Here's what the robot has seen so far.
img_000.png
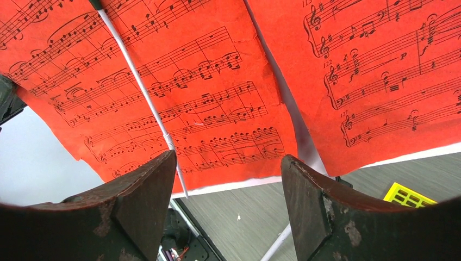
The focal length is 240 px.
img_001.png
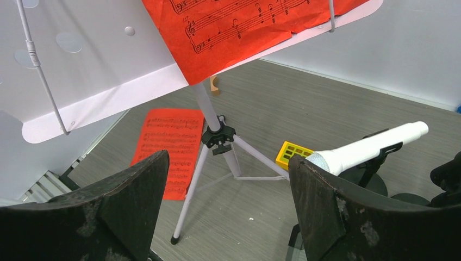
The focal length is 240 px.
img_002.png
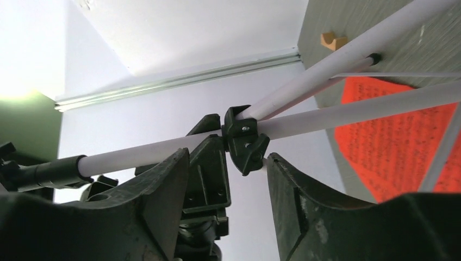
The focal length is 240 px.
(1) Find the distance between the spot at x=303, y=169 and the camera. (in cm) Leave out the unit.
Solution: 75.2
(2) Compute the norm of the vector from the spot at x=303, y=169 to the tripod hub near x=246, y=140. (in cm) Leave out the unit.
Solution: 61.1
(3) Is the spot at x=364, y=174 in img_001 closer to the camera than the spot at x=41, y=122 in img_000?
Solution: Yes
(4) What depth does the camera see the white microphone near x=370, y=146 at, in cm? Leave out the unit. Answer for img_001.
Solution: 36.7
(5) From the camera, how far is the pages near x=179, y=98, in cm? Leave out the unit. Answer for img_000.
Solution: 16.9
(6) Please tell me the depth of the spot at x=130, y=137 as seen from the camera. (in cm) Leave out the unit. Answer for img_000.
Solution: 21.0
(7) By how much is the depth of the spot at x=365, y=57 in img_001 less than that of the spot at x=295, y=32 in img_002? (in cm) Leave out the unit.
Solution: 10.1
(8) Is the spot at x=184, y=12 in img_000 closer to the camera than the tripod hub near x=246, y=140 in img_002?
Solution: Yes
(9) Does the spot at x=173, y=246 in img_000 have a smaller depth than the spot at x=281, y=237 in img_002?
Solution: No
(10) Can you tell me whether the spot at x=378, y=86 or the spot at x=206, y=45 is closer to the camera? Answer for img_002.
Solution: spot at x=378, y=86
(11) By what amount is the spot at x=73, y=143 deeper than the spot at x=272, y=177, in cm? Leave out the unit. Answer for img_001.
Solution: 19.3
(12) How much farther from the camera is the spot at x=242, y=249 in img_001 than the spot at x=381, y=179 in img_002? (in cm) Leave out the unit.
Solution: 9.4
